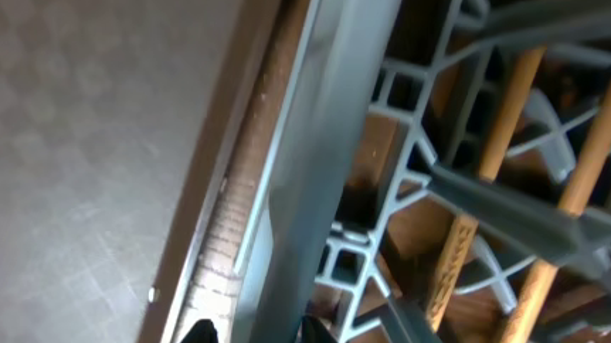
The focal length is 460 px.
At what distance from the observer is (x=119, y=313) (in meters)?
0.189

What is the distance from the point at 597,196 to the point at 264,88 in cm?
12.3

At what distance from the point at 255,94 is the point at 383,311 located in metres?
0.094

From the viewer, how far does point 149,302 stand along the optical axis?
0.188 m

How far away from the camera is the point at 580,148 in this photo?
0.170 m

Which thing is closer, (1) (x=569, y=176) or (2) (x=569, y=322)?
(1) (x=569, y=176)

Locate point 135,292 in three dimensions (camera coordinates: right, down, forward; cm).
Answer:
(-7.3, 5.2, 18.7)

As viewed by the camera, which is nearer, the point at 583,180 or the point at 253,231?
the point at 583,180

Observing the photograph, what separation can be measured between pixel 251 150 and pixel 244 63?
0.033 metres

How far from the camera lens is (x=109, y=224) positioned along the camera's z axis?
182 mm

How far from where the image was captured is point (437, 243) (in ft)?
0.603

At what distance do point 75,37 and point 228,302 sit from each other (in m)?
0.123

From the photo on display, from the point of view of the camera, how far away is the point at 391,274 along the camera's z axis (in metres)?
0.181

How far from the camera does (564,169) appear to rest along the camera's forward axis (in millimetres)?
169

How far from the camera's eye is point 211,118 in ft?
0.579

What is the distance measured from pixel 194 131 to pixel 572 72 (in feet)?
0.448

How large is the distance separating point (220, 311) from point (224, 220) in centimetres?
4.0

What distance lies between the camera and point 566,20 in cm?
14.1

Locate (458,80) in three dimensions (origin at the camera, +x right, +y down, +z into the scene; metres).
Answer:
(0.053, -0.032, 0.170)

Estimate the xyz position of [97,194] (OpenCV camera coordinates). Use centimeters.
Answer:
(-8.6, 0.9, 18.0)
